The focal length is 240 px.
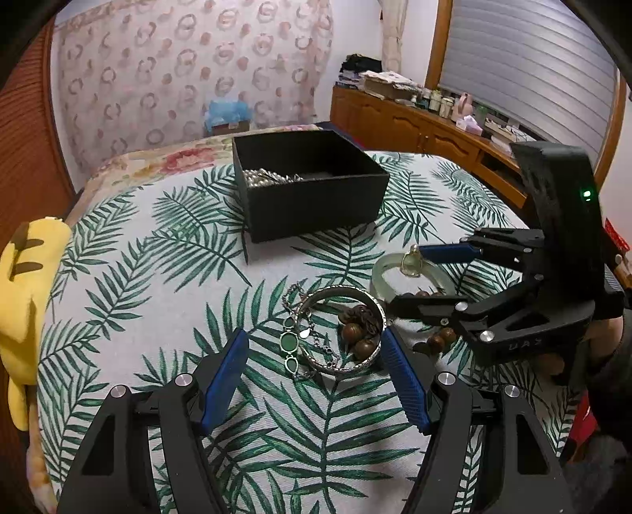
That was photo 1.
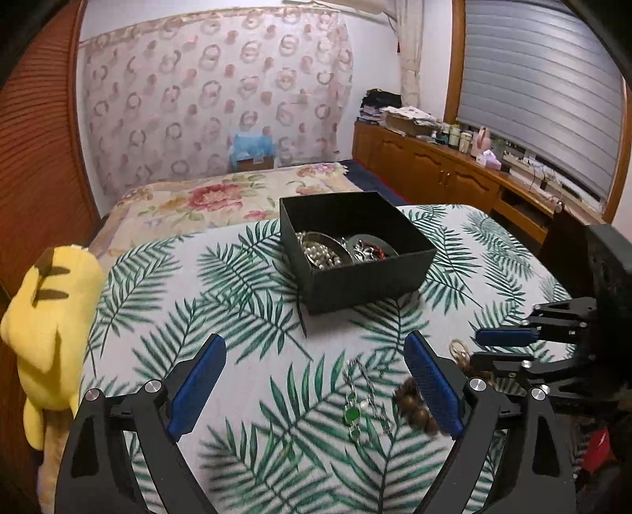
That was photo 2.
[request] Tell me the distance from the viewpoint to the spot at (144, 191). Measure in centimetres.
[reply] 101.6
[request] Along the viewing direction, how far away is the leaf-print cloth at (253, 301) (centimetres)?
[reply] 22.6
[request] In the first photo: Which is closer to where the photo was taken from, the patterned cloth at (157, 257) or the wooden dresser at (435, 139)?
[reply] patterned cloth
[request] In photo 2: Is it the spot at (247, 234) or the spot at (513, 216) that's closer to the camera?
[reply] spot at (247, 234)
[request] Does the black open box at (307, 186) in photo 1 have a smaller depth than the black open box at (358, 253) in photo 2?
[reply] yes
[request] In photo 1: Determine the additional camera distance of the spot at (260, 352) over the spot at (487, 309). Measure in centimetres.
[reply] 3.8
